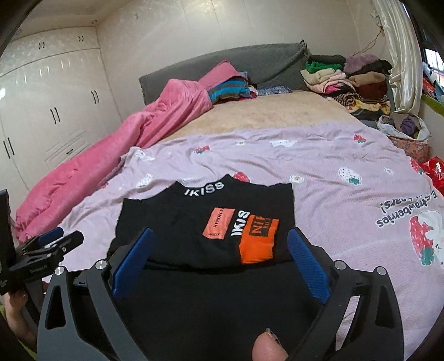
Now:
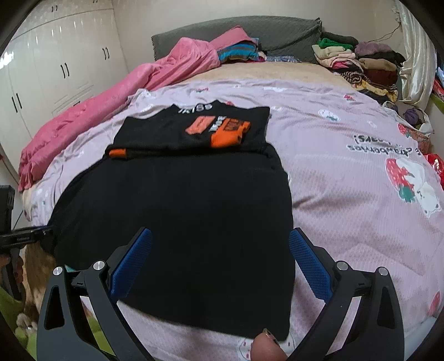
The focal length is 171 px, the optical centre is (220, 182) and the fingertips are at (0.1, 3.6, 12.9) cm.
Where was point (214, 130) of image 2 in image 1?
[238, 235]
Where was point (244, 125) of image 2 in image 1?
[273, 226]
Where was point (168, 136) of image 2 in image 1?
[184, 243]
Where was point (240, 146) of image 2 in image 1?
[273, 259]
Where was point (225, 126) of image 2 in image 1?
[250, 228]
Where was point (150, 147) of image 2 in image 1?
[167, 261]
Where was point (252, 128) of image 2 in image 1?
[280, 225]
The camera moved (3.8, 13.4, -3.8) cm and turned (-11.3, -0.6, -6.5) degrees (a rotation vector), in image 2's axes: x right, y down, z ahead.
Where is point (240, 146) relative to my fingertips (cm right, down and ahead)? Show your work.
Same point in image 1: (273, 259)
Lens distortion: too large to triangulate
Estimated depth: about 28.4 cm
Right of the camera = (x - centre x) * depth / focal length = (240 - 220) * 28.4 / 171 = 3.3 cm
Down from the camera = (y - centre y) * depth / focal length = (146 - 182) * 28.4 / 171 = -6.0 cm
From the fingertips = (right, down, depth) - fingertips = (3.3, -6.0, 28.4) - (0.1, 3.6, 12.9) = (3.2, -9.6, 15.5) cm
Is that point where the fingertips would close? no
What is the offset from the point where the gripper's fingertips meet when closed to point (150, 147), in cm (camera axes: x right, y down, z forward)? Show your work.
Same point in image 1: (167, 261)
Lens distortion: too large to triangulate
Estimated depth: about 30.4 cm
Right of the camera: about -13.4 cm
Down from the camera: about -6.6 cm
From the fingertips = (right, down, depth) - fingertips = (-13.4, -6.6, 30.4) - (0.1, 3.6, 12.9) = (-13.5, -10.2, 17.5) cm
Is that point where the fingertips would close? no
